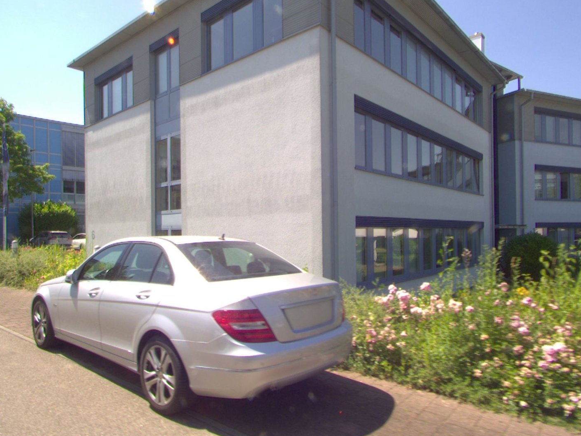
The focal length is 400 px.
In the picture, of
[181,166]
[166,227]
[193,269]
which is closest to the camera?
[193,269]

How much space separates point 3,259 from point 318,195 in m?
9.32

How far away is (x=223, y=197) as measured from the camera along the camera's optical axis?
1221 centimetres

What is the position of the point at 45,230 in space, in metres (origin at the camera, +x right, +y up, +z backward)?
(-17.97, -0.85, -28.09)

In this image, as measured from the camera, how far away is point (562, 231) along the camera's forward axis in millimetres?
25589

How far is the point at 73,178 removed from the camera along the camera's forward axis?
37810 millimetres

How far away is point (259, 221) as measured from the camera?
11.2 metres

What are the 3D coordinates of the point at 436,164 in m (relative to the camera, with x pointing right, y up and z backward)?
(5.56, 1.97, -16.21)

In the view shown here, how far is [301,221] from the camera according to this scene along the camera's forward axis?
407 inches

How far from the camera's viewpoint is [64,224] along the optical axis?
33267mm

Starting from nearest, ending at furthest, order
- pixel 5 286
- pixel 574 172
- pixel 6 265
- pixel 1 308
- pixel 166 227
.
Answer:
pixel 1 308
pixel 5 286
pixel 6 265
pixel 166 227
pixel 574 172

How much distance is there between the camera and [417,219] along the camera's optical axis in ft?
46.7

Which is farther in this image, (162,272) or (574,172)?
(574,172)

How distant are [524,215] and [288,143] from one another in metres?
18.5

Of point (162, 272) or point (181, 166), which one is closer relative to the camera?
point (162, 272)

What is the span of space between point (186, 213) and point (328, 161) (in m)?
5.55

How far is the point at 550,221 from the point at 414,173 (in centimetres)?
1488

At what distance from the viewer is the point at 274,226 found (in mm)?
10890

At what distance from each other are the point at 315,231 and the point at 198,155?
5.18m

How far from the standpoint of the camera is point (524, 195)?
2370 cm

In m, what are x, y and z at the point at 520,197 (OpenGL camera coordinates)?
(12.68, 1.10, -23.72)

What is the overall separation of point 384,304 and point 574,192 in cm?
2040

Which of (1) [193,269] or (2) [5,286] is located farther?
(2) [5,286]
